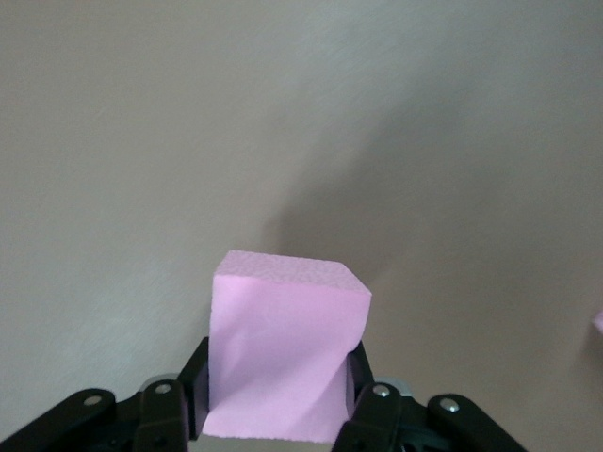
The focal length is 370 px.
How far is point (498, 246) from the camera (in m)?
0.270
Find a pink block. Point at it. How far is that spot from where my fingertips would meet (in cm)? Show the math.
Where the fingertips would meet: pixel (281, 368), depth ~ 16.4 cm
Pink block: pixel (289, 315), depth ~ 13.1 cm
Forward = object depth - fingertip depth = 13.1 - 16.4 = -3.3 cm
Right of the fingertips ~ 0.5 cm
Down from the fingertips ~ -3.2 cm
Distance = sqrt(forward**2 + right**2 + down**2) = sqrt((-3.3)**2 + 0.5**2 + (-3.2)**2) = 4.6 cm
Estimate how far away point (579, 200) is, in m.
0.274
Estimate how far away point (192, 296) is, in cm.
25.0
